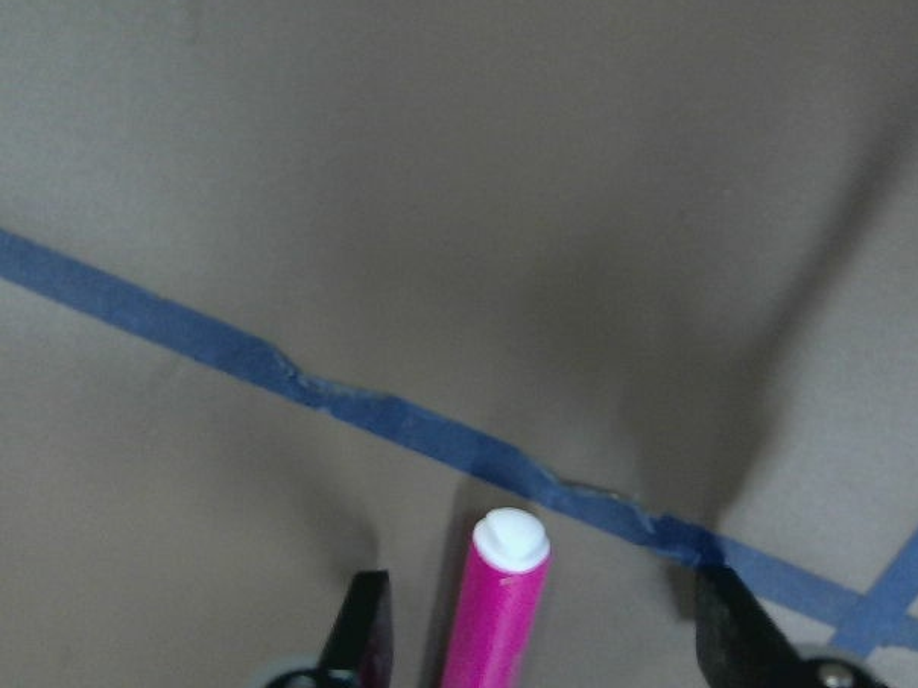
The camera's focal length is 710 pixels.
From the hand camera, give the purple pen's vertical offset from the gripper centerline. (Unit: millimetres) 19 up
Which way, and how far, should the hand shift sideways to be centered on the purple pen, in millimetres? 8 to the left
